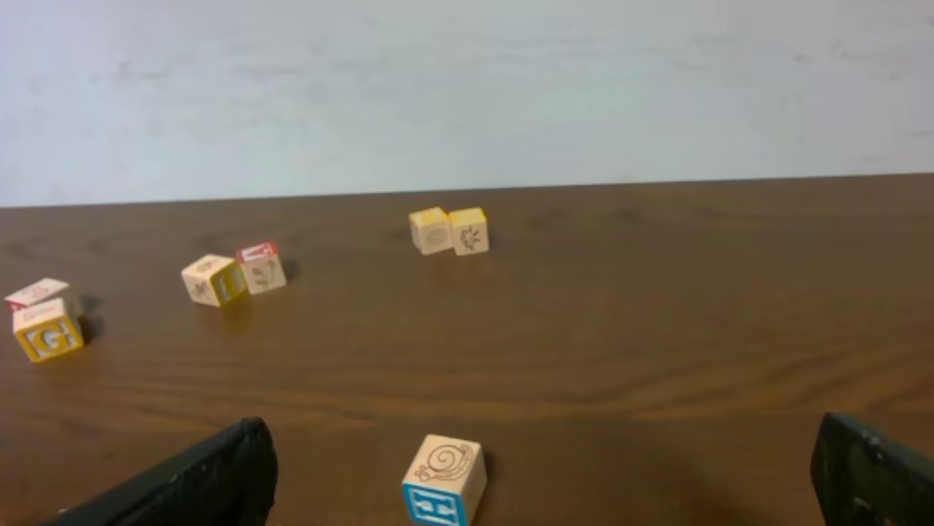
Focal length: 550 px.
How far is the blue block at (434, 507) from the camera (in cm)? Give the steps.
Physical span ≈ 2.9 cm
Opposite edges: (407, 502), (465, 514)
Apparent span = √((465 - 407)² + (514 - 502)²) = 59 px
Depth = focal length · physical span / apparent span = 550 · 2.9 / 59 = 27.0 cm
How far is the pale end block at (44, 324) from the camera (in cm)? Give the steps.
Physical span ≈ 3.8 cm
Opposite edges: (38, 305), (56, 356)
Apparent span = √((56 - 38)² + (356 - 305)²) = 54 px
Depth = focal length · physical span / apparent span = 550 · 3.8 / 54 = 38.7 cm
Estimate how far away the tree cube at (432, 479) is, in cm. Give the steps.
Physical span ≈ 3.9 cm
Opposite edges: (405, 474), (482, 490)
Apparent span = √((482 - 405)² + (490 - 474)²) = 79 px
Depth = focal length · physical span / apparent span = 550 · 3.9 / 79 = 27.2 cm
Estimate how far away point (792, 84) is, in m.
0.548
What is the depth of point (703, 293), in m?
0.417
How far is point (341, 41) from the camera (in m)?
0.531
